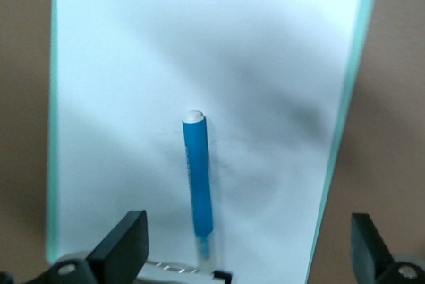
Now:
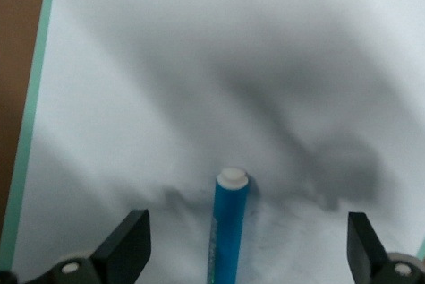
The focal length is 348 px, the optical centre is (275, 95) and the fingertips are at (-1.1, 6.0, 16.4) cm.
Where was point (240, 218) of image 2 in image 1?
[205, 146]
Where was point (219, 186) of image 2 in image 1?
[185, 123]
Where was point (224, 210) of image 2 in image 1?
[191, 140]
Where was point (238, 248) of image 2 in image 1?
[207, 170]
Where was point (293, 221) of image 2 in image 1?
[241, 143]
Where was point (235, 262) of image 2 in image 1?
[207, 181]
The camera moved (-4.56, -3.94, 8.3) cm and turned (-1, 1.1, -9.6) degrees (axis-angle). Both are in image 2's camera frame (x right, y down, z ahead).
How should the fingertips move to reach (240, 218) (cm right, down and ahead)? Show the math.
Match in image 1: (205, 146)
Lens distortion: small
Without the rotation = (205, 146) rotated by (1, -1.1, 9.6) degrees = (191, 127)
Disparity in y = 127 − 218 = -91 px
Pixels from centre = 127 − 95 = 32 px
Depth = (focal length × move down − pixels from centre × move ahead) ÷ disparity = (348 × (-3.94) − 32 × 8.3) ÷ (-91) = (-1371.12 − 265.6) ÷ (-91) = -1636.72 ÷ (-91) = 18.0 cm
Right of the camera = (x − centre x) × depth ÷ focal length = (240 − 275) × 18.0 ÷ 348 = -1.8 cm
Down from the camera = (y − centre y) × depth ÷ focal length = (218 − 95) × 18.0 ÷ 348 = 6.4 cm
Offset = (right, down, depth) − fingertips = (-1.8, 6.4, 18.0) − (-1.1, 6.0, 16.4) = (-0.7, 0.4, 1.6) cm
Would closing now pinch that exact spot? no
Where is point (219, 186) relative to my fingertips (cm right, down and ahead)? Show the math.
Match in image 1: (185, 123)
Lens distortion: small
Without the rotation = (185, 123) rotated by (1, -1.1, 9.6) degrees = (175, 101)
Disparity in y = 101 − 186 = -85 px
Pixels from centre = 101 − 95 = 6 px
Depth = (focal length × move down − pixels from centre × move ahead) ÷ disparity = (348 × (-3.94) − 6 × 8.3) ÷ (-85) = (-1371.12 − 49.8) ÷ (-85) = -1420.92 ÷ (-85) = 16.7 cm
Right of the camera = (x − centre x) × depth ÷ focal length = (219 − 275) × 16.7 ÷ 348 = -2.7 cm
Down from the camera = (y − centre y) × depth ÷ focal length = (186 − 95) × 16.7 ÷ 348 = 4.4 cm
Offset = (right, down, depth) − fingertips = (-2.7, 4.4, 16.7) − (-1.1, 6.0, 16.4) = (-1.6, -1.6, 0.3) cm
Would closing now pinch that exact spot? maybe
